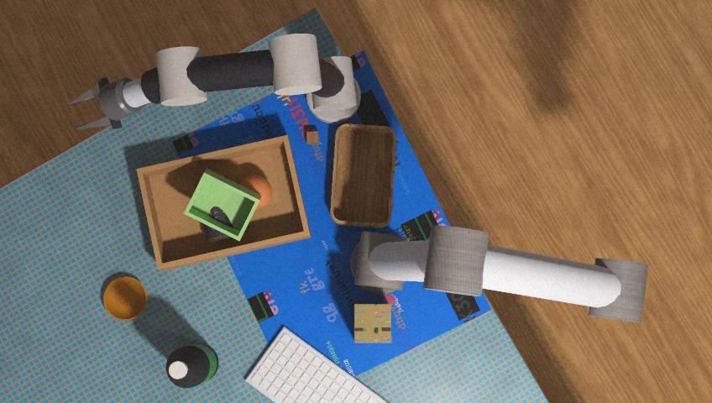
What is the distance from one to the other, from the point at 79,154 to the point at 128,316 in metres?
0.342

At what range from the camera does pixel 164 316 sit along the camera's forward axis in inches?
95.10

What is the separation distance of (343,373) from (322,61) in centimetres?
62.8

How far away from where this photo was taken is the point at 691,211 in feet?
10.960

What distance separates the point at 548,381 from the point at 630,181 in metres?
0.591

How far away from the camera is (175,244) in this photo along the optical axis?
7.953 feet

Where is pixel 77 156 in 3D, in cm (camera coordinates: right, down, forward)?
(-55.7, -9.0, 244.4)

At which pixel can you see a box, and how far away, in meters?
(372, 323), 2.225 meters

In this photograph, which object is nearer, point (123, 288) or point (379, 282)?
point (379, 282)

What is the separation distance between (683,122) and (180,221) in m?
1.582

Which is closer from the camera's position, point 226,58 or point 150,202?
point 226,58

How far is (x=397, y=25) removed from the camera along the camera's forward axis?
3.386 metres

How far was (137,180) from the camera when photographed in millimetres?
2439

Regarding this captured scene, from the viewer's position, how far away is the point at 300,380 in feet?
7.839

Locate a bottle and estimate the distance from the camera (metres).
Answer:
(191, 365), 2.173 metres

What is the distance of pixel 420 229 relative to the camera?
243.0 centimetres

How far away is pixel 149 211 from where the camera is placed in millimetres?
2358

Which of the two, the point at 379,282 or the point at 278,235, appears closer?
the point at 379,282

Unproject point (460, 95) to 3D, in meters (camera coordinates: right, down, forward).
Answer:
(0.288, -0.293, 3.369)
